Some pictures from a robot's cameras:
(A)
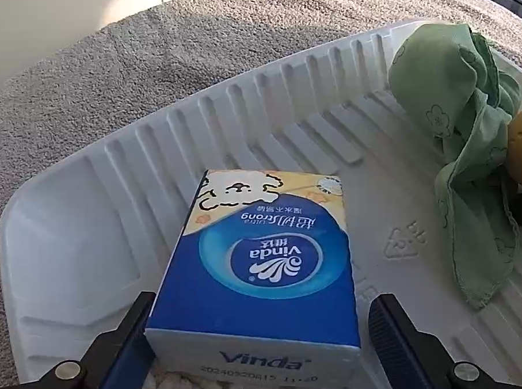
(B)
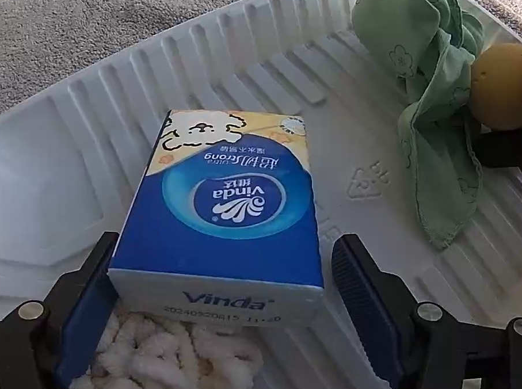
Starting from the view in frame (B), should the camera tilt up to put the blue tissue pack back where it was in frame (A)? yes
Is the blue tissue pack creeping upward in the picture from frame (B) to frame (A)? no
